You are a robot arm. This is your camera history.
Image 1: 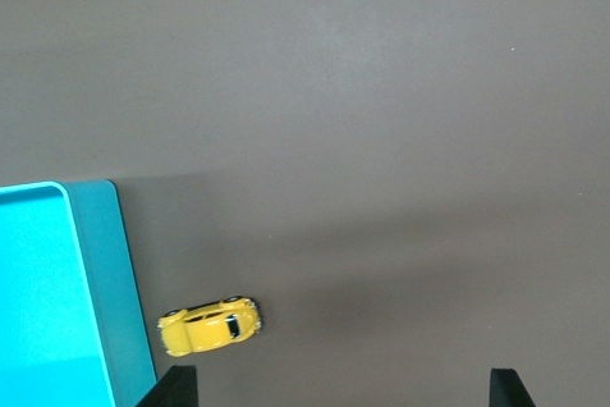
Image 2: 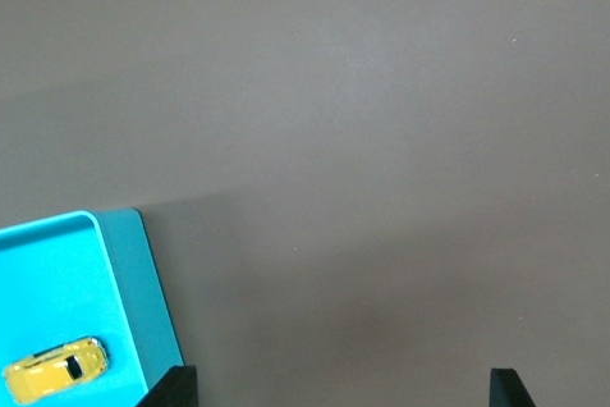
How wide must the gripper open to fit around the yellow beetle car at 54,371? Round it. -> 5 cm
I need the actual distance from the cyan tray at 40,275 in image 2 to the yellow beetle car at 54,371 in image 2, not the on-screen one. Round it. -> 10 cm
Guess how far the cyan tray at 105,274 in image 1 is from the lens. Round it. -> 48 cm
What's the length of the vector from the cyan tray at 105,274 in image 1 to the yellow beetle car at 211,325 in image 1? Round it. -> 12 cm
